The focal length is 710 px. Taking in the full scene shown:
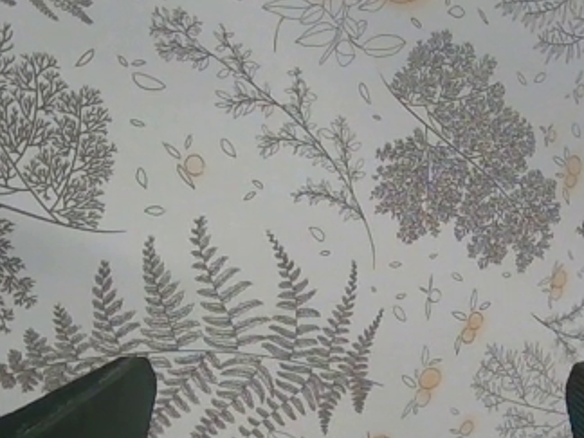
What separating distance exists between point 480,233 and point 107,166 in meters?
0.174

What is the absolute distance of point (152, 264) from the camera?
0.257 metres

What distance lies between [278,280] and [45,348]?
8.9cm

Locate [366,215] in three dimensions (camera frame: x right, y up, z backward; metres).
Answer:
(0.032, 0.001, -0.298)

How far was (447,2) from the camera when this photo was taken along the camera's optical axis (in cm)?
30.0

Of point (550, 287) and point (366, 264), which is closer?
point (366, 264)

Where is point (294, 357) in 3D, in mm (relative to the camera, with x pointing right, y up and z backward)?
(1, -58, -292)

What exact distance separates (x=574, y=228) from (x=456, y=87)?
4.39 inches

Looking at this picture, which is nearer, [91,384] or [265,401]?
[91,384]

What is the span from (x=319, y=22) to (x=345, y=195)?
6.7cm

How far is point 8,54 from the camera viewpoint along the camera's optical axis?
8.91 inches

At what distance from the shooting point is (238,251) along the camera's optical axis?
27.3cm

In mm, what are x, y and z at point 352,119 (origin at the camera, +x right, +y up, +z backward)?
(25, 39, -287)

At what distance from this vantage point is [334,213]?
0.290 metres

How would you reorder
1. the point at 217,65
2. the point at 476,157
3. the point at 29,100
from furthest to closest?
the point at 476,157 → the point at 217,65 → the point at 29,100

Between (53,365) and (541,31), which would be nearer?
(53,365)

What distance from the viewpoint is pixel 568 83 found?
1.121ft

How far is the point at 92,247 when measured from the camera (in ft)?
0.809

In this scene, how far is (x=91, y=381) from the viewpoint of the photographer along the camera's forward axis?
0.128 meters

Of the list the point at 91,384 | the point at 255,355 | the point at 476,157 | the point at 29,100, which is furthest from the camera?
the point at 476,157

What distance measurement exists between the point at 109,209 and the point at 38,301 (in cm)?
3.8

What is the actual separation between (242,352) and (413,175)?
10.5cm

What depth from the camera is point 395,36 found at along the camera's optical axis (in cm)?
29.0
